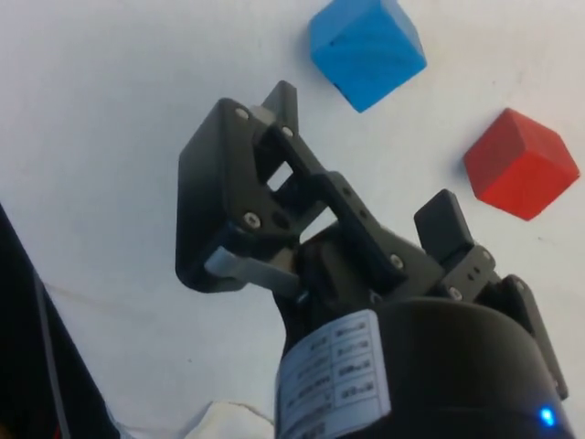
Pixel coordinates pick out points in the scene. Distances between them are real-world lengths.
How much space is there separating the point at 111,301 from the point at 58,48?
0.271 m

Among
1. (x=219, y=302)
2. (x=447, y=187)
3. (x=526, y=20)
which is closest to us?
(x=526, y=20)

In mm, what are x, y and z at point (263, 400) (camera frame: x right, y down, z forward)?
(-37, 208, 681)

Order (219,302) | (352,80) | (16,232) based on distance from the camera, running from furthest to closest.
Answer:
(219,302), (16,232), (352,80)

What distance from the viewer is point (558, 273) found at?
0.508 m

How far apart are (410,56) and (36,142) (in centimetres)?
29.2

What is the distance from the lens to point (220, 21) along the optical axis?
1.187ft

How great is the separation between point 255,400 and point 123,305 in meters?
0.214

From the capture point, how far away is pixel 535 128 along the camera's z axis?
0.389 m

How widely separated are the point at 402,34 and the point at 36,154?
0.299 meters

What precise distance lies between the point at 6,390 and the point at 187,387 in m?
0.534

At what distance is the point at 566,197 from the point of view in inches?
17.62

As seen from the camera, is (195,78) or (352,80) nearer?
(352,80)

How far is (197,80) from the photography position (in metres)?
0.391

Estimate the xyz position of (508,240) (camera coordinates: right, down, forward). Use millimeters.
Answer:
(185, 9, 483)

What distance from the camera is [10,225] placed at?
1.637 feet

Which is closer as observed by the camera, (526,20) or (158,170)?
(526,20)

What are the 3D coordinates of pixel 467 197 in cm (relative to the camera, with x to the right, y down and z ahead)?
(14.0, -2.6, 45.2)

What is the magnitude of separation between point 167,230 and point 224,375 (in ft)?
0.766

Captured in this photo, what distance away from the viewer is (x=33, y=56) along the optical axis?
1.258 feet

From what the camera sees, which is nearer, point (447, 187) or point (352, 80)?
point (352, 80)

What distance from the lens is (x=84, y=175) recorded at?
1.489 ft

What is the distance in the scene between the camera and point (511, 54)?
36.8 centimetres
